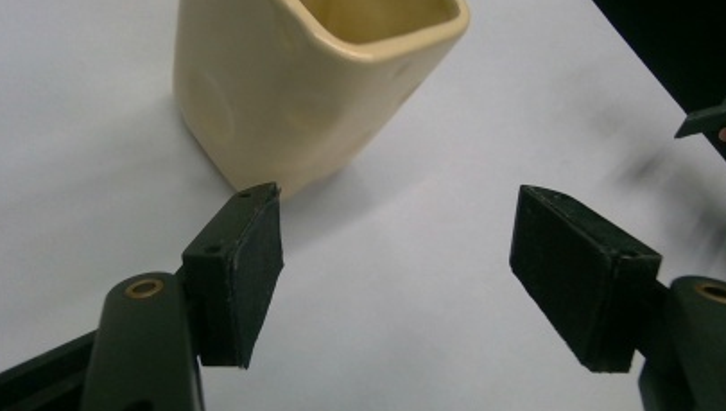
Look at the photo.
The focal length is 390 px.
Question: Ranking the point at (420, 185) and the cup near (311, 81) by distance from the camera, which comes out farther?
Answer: The point at (420, 185) is the farther one.

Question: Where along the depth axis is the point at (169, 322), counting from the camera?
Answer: Roughly 0.061 meters from the viewpoint.

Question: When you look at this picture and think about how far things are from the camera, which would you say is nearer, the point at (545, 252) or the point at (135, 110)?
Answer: The point at (545, 252), by the look of it.

